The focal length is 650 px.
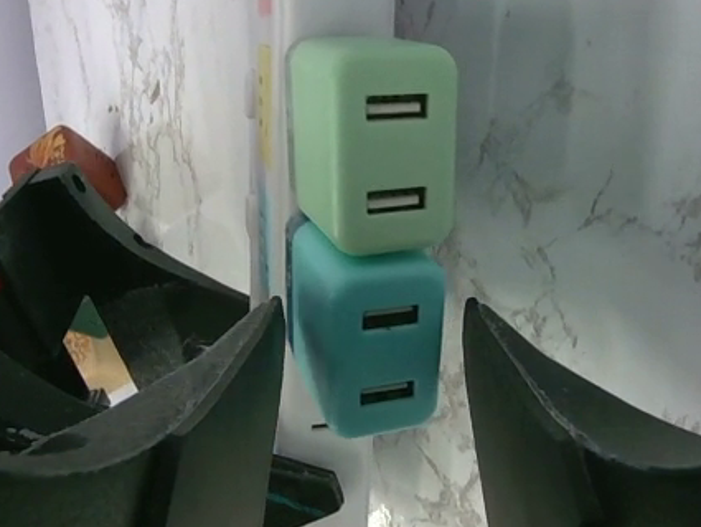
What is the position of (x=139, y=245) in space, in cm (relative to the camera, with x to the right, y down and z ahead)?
(-8.2, -0.7, 25.5)

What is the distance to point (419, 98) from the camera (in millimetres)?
121

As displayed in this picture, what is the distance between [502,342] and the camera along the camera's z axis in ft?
0.375

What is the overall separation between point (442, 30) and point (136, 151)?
1.140 feet

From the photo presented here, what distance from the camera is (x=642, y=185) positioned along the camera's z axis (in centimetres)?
13.7

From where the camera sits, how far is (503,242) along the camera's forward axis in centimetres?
17.6

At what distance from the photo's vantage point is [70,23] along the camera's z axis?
604 mm

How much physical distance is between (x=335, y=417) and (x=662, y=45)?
104 millimetres

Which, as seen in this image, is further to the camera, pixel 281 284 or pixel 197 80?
pixel 197 80

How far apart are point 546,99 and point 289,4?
0.217 ft

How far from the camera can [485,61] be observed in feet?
0.556

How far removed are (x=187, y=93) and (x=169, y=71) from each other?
34 mm

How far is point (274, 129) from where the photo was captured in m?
0.162

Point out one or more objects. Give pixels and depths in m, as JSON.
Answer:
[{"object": "teal cube-shaped charger plug", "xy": [360, 362], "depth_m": 0.138}]

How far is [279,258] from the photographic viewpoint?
0.175 m

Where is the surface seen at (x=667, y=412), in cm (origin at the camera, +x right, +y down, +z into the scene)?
(7.0, 3.3, 14.1)

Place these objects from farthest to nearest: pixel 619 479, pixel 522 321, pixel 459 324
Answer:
1. pixel 459 324
2. pixel 522 321
3. pixel 619 479
